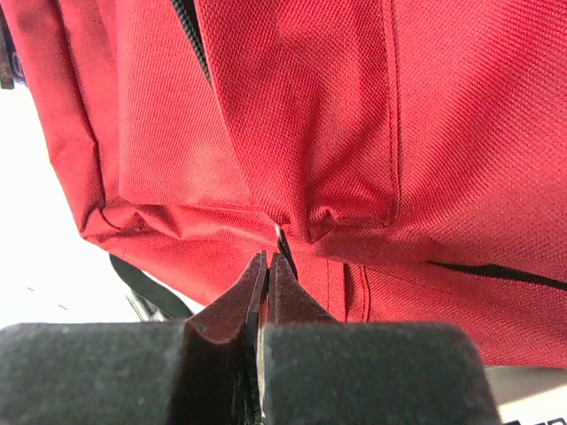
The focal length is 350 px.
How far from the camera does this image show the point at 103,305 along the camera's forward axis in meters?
0.403

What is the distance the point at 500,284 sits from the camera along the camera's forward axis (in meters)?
0.129

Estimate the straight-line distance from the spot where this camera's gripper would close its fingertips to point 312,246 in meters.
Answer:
0.018

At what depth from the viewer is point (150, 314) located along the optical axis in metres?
0.334

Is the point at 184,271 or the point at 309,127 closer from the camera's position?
the point at 309,127

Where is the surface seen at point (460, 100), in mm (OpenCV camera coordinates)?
(53, -35, 105)

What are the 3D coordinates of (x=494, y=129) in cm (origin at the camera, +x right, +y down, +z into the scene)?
(6.1, -2.5, 10.1)

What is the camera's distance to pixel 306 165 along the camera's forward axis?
0.131m

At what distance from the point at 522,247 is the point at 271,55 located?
0.336ft

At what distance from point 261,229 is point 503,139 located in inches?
4.38

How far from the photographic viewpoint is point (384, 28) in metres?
0.111

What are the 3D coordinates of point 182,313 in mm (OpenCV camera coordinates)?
(-91, 86, 301)

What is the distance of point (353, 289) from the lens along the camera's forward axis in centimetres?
16.8

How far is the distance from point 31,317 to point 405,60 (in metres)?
0.638

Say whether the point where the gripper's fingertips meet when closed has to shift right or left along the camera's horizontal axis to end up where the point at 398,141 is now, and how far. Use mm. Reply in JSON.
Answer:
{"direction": "right", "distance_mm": 46}

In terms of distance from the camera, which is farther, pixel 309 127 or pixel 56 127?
pixel 56 127

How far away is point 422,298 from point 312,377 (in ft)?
0.439

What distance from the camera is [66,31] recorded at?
20.9 cm

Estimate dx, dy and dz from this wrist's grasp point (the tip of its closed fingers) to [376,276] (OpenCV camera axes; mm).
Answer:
(47, 9, 10)

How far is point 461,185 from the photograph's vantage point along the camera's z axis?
0.111 metres

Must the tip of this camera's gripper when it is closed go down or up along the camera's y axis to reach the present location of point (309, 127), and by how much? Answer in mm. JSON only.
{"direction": "up", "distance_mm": 51}

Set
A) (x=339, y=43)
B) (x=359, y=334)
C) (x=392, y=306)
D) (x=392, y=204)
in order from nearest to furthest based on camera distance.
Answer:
(x=359, y=334)
(x=339, y=43)
(x=392, y=204)
(x=392, y=306)

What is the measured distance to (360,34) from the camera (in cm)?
11.1

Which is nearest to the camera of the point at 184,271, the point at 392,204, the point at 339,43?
the point at 339,43

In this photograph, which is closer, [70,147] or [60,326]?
[60,326]

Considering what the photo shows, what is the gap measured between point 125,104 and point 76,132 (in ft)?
0.283
